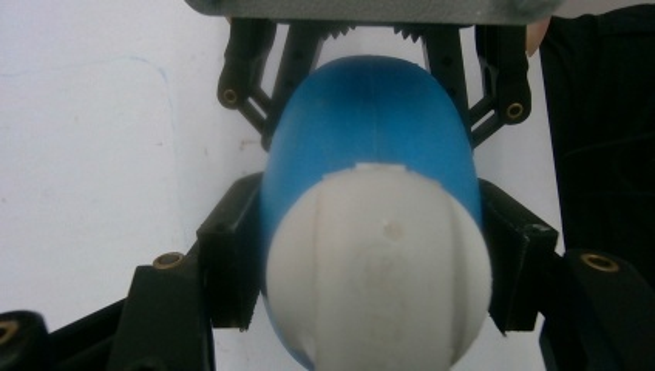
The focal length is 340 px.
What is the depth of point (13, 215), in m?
0.278
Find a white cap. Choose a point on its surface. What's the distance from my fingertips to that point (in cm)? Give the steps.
Where the fingertips would meet: pixel (356, 208), depth ~ 11.4 cm
White cap: pixel (379, 271), depth ~ 5.6 cm
Forward = object depth - fingertip depth = 5.6 - 11.4 = -5.8 cm
Right of the fingertips ~ -0.1 cm
Down from the fingertips ~ 0.7 cm
Distance = sqrt(forward**2 + right**2 + down**2) = sqrt((-5.8)**2 + (-0.1)**2 + 0.7**2) = 5.8 cm
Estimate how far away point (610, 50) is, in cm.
34.1
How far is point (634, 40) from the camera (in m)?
0.333
